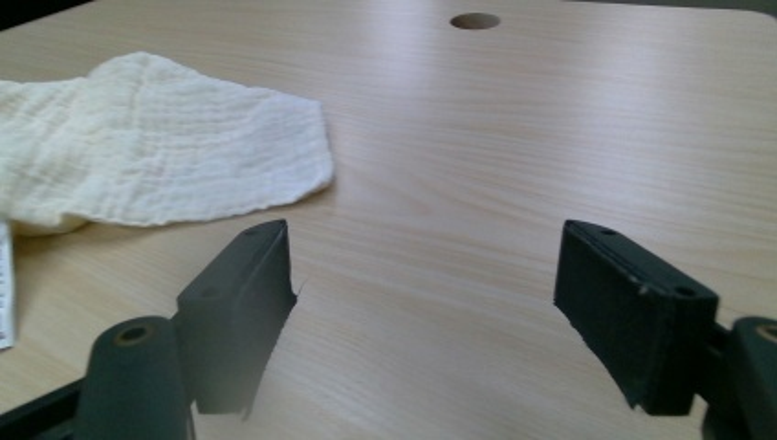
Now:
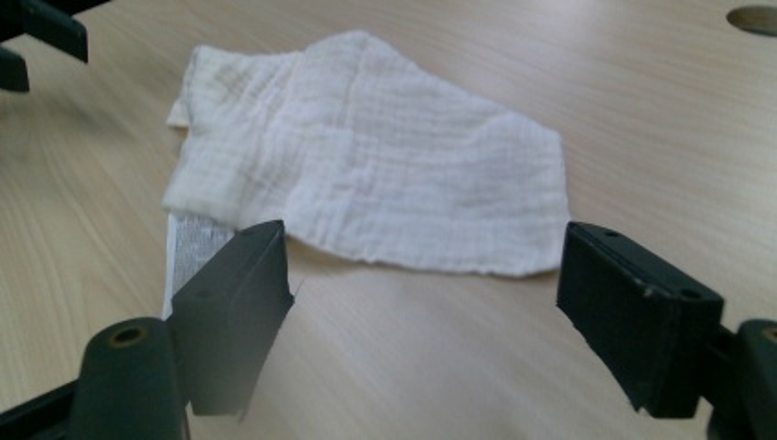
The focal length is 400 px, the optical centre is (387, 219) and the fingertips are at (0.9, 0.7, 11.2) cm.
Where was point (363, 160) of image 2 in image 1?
[152, 151]
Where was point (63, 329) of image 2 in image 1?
out of view
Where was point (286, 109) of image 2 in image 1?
[71, 122]
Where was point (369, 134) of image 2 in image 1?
[157, 130]
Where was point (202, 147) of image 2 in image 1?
out of view
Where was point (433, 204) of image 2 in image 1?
[220, 171]
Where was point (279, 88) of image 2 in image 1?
[62, 107]
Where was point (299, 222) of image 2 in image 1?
[82, 202]
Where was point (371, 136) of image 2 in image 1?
[159, 131]
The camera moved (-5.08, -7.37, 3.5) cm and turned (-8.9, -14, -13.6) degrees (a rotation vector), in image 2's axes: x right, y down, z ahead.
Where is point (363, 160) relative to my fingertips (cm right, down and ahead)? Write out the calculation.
Same point in image 1: (152, 151)
Lens distortion: small
With the camera's turn undone = (152, 151) rotated by (8.9, 14, 13.6) degrees = (288, 55)
Parallax in y = 55 - 160 = -105 px
Pixels from centre = 55 - 219 = -164 px
Depth = (focal length × move down - pixels from centre × move ahead) / parallax = (400 × (-7.37) - (-164) × 3.5) / (-105) = (-2948 - (-574)) / (-105) = -2374 / (-105) = 22.6 cm
Right of the camera = (x - centre x) × depth / focal length = (363 - 387) × 22.6 / 400 = -1.4 cm
Down from the camera = (y - centre y) × depth / focal length = (160 - 219) × 22.6 / 400 = -3.3 cm
Offset = (right, down, depth) - fingertips = (-1.4, -3.3, 22.6) - (0.9, 0.7, 11.2) = (-2.3, -4.0, 11.4) cm
Between the fingers? no
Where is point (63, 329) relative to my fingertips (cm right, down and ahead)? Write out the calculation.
Same point in image 1: out of view, so can't triangulate
Depth ≈ 18.6 cm
Right of the camera ≈ -15.3 cm
Down from the camera ≈ 5.2 cm
Offset = (right, down, depth) - fingertips = (-15.3, 5.2, 18.6) - (0.9, 0.7, 11.2) = (-16.2, 4.5, 7.4) cm
Between the fingers? no
